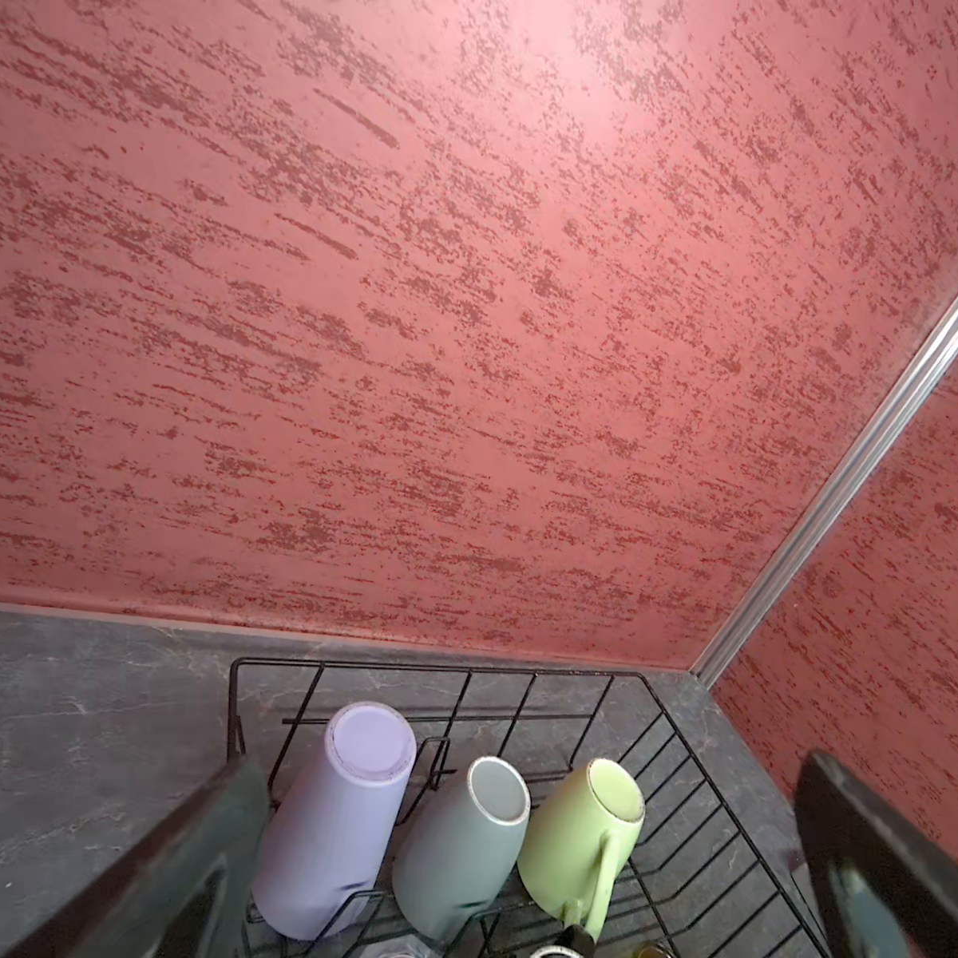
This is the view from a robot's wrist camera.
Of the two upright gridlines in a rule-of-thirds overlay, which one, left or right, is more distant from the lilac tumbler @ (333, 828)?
Right
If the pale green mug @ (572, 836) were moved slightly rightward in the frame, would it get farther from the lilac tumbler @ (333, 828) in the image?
Yes
